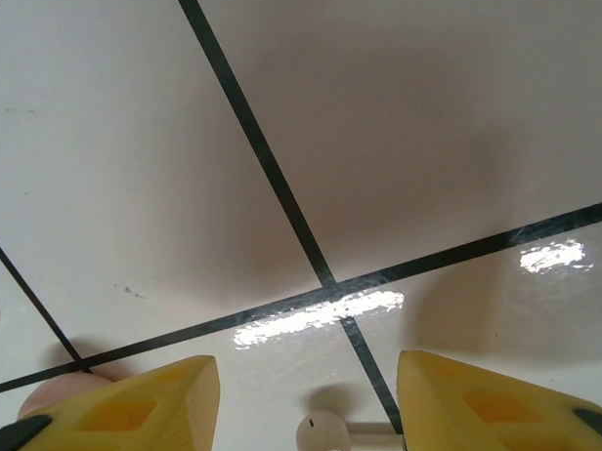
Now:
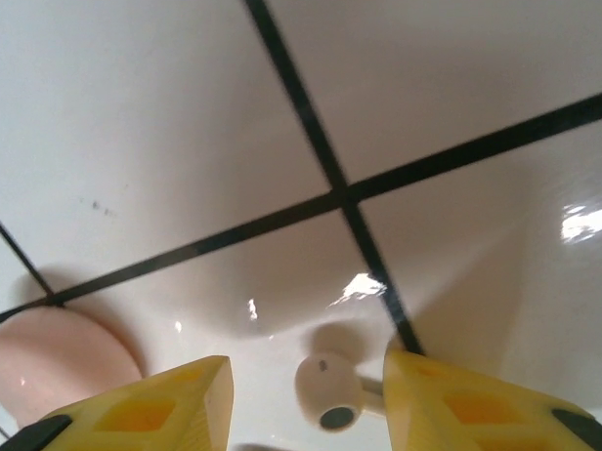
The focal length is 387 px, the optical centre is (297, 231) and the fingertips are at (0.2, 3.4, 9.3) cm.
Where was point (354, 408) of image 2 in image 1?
out of view
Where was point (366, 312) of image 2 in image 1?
[352, 377]
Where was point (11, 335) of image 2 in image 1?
[46, 400]
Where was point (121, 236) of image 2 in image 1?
[147, 315]
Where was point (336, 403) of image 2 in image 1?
[328, 449]
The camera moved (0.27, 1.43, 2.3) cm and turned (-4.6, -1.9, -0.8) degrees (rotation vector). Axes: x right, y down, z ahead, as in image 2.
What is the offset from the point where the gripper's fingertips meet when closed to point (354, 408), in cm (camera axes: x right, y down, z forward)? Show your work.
Same point in image 1: out of view, so can't triangulate
Depth ≈ 8.8 cm
Right of the camera = (x - centre x) × depth / focal length = (354 - 297) × 8.8 / 387 = 1.3 cm
Down from the camera = (y - centre y) × depth / focal length = (408 - 231) × 8.8 / 387 = 4.0 cm
Offset = (right, down, depth) - fingertips = (1.3, 4.0, 8.8) - (0.2, 3.4, 9.3) = (1.1, 0.6, -0.5) cm
Between the fingers? yes
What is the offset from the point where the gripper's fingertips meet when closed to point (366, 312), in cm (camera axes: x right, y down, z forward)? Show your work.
Same point in image 1: (352, 377)
Lens distortion: small
With the camera's turn undone = (352, 377) rotated by (4.6, 1.9, 0.8) degrees = (362, 344)
Disparity in y = 344 - 312 = 32 px
Pixels from centre = 344 - 231 = 113 px
Depth = (focal length × move down - pixels from centre × move ahead) / disparity = (387 × 1.43 - 113 × 2.3) / 32 = (553.41 - 259.9) / 32 = 293.51 / 32 = 9.2 cm
Right of the camera = (x - centre x) × depth / focal length = (366 - 297) × 9.2 / 387 = 1.6 cm
Down from the camera = (y - centre y) × depth / focal length = (312 - 231) × 9.2 / 387 = 1.9 cm
Offset = (right, down, depth) - fingertips = (1.6, 1.9, 9.2) - (0.2, 3.4, 9.3) = (1.4, -1.5, -0.1) cm
Between the fingers? maybe
